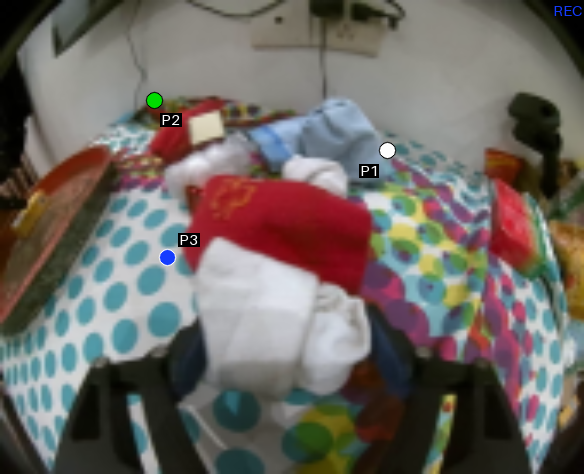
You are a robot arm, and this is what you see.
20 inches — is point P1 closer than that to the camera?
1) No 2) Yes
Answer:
2
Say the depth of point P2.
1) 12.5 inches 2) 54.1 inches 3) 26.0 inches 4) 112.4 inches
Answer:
1
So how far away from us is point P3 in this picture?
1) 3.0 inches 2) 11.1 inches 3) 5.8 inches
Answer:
3
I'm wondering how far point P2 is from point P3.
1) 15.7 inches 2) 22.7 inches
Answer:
1
